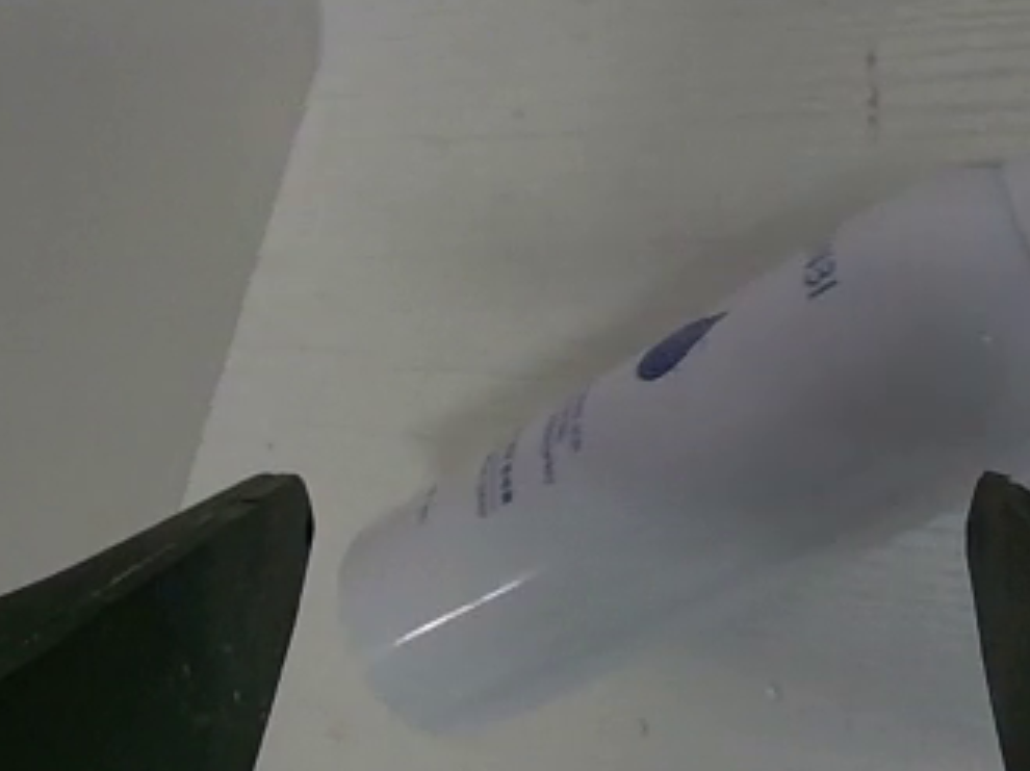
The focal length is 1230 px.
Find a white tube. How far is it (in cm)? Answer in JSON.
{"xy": [969, 326], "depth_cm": 15.5}
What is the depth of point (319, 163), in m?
0.234
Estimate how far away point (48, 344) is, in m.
0.206
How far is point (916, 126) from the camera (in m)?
0.190
